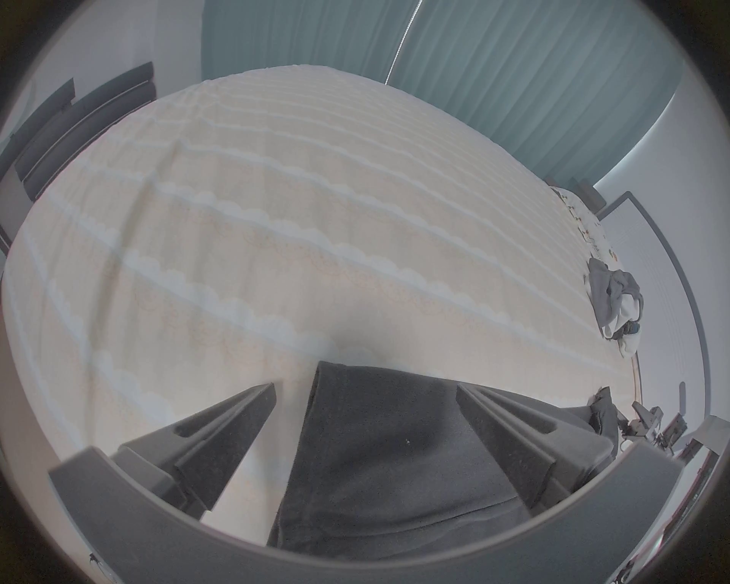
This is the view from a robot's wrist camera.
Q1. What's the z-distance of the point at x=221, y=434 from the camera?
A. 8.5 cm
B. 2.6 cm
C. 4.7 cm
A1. C

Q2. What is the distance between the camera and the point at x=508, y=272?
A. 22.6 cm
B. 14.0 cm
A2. A

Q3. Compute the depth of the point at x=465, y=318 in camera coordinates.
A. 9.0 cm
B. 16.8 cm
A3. B

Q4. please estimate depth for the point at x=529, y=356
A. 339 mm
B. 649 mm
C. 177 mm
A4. C

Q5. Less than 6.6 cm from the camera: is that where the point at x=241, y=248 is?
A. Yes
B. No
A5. B

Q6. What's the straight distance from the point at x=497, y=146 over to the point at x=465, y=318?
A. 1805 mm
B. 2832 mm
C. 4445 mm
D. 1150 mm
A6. D

